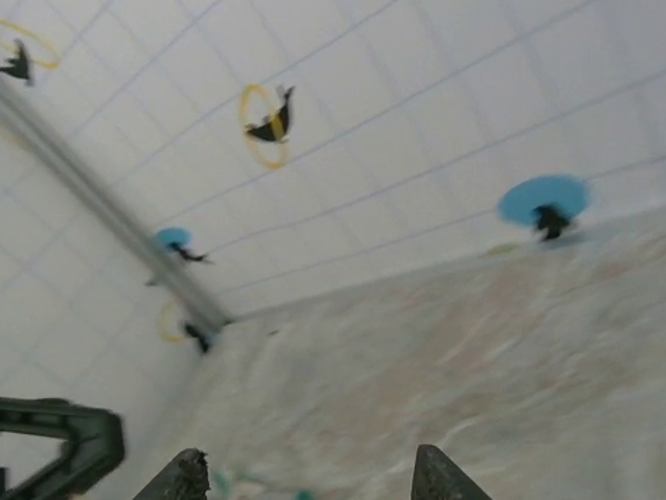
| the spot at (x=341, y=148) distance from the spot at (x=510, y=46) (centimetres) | 20.6 |
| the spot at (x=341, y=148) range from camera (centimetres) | 62.3 |
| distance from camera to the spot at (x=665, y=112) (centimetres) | 47.9 |
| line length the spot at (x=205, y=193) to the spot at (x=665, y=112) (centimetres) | 53.1 |
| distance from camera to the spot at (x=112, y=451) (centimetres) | 16.0 |
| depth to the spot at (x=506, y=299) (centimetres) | 54.1 |
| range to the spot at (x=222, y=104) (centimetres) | 63.9 |
